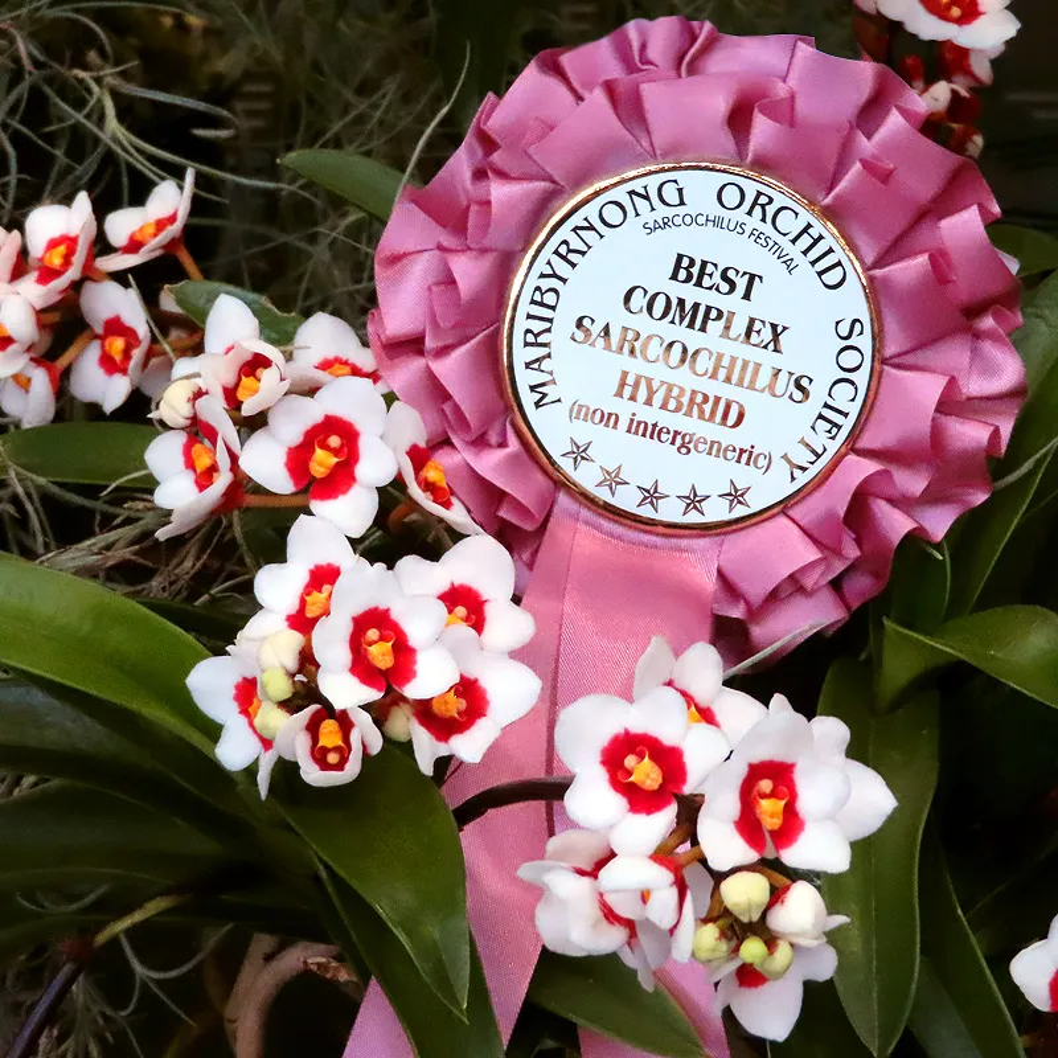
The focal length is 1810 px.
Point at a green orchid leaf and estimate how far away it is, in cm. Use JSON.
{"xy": [394, 858], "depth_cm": 27.4}
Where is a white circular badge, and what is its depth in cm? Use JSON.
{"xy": [689, 345], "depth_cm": 32.2}
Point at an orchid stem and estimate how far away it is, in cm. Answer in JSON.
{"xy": [511, 796], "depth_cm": 28.7}
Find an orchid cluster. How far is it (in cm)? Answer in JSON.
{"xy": [704, 833], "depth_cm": 25.0}
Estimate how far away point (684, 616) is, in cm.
32.1
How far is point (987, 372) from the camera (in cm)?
32.3
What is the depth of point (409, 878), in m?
0.272
